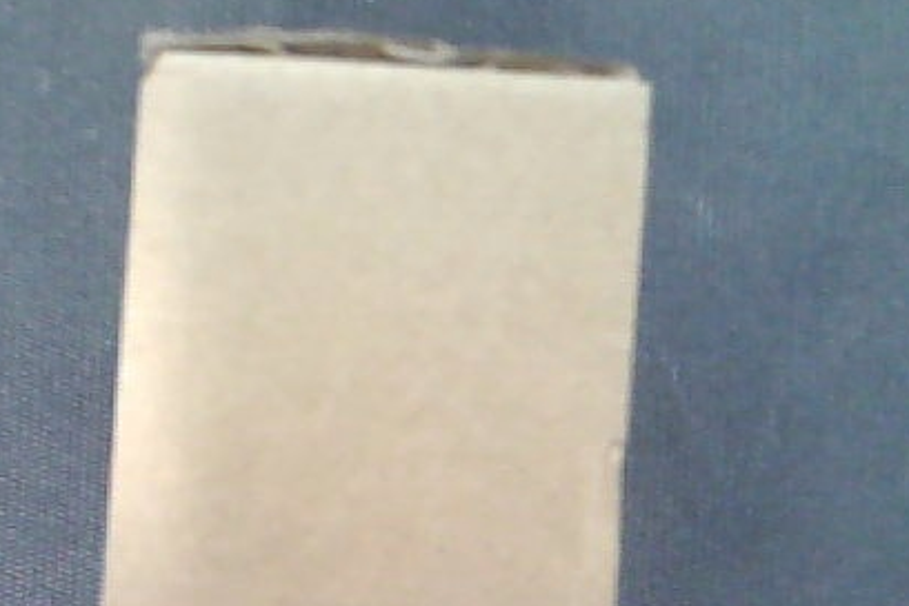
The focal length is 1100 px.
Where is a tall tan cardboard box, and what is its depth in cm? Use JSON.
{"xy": [361, 593], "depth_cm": 10.5}
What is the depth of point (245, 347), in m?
0.110
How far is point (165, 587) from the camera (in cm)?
10.6
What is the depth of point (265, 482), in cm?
10.7
